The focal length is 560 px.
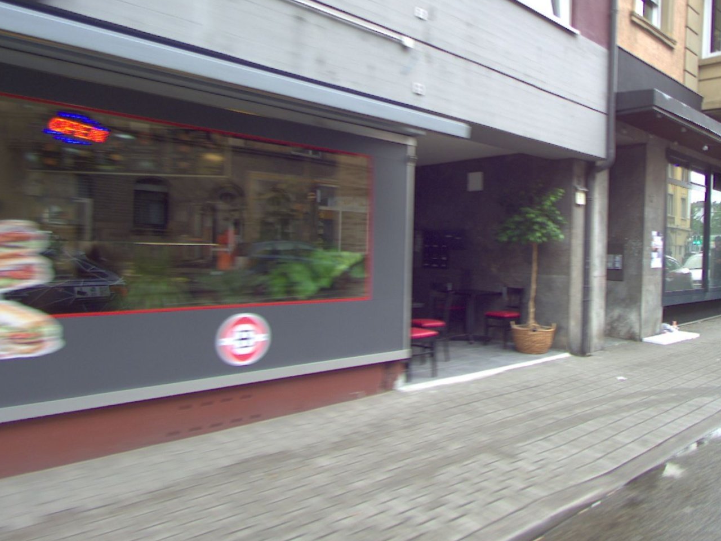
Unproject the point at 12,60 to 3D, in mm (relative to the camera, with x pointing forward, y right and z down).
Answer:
(3523, -2040, -1200)

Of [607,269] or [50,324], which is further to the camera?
[607,269]

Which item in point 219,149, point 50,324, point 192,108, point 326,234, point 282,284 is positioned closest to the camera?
point 50,324

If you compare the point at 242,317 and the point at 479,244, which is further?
the point at 479,244

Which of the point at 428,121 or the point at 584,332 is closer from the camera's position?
the point at 428,121

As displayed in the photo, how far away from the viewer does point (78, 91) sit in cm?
371

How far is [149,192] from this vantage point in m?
10.5

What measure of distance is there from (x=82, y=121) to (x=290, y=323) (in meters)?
2.03

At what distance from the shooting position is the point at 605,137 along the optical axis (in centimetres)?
737

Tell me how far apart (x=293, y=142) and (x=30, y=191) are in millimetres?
4568

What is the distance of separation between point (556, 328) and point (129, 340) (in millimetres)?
5704

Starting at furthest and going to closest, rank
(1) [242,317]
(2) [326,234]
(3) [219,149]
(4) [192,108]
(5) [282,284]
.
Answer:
(3) [219,149]
(2) [326,234]
(5) [282,284]
(1) [242,317]
(4) [192,108]

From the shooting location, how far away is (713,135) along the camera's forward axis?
8.79 metres

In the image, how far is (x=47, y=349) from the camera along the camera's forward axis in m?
3.68

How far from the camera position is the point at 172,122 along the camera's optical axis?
408 centimetres

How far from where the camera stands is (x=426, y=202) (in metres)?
9.83

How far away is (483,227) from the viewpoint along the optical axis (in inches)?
347

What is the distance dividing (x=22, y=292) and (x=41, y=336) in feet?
0.94

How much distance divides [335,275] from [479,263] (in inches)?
147

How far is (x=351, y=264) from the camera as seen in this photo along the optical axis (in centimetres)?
511

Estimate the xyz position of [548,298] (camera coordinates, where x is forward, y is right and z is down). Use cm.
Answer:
(785, 273, 40)

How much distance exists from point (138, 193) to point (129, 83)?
678 cm

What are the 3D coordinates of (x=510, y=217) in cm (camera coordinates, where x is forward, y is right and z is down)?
(754, 209, -71)
